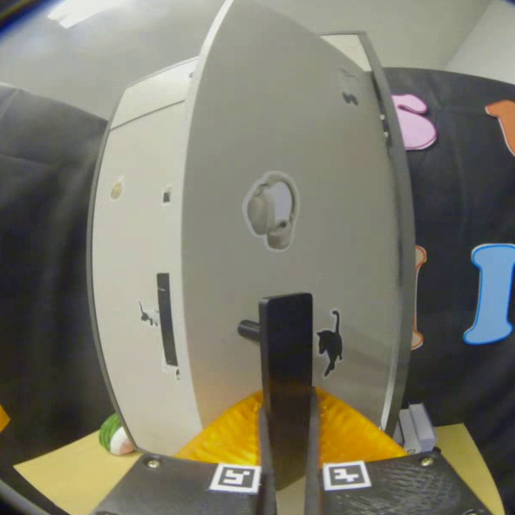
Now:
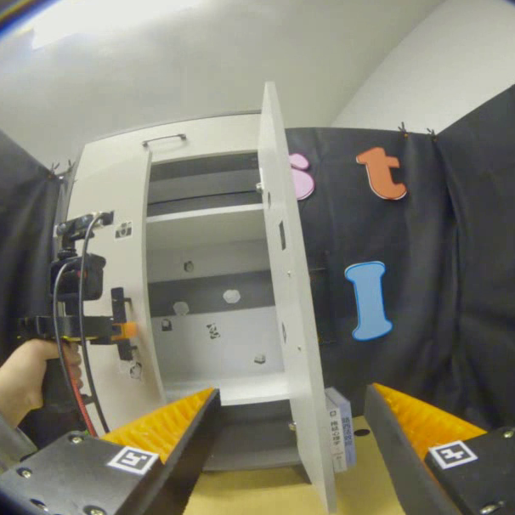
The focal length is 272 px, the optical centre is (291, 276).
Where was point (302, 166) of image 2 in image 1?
[418, 110]
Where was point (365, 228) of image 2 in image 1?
[499, 198]
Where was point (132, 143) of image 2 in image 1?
[179, 79]
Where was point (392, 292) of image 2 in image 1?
out of view
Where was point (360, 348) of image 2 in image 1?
[467, 354]
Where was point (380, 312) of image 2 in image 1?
[503, 310]
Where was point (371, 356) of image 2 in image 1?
[475, 365]
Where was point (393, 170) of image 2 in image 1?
out of view
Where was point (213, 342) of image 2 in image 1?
hidden
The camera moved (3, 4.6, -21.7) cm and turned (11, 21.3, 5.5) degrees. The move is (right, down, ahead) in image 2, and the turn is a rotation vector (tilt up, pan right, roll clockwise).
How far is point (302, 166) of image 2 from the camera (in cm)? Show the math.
In image 1: (418, 110)
Lens distortion: too large to triangulate
Depth by eye ≈ 96.4 cm
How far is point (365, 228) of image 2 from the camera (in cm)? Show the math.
In image 1: (499, 198)
Lens distortion: too large to triangulate
Depth by eye ≈ 95.4 cm
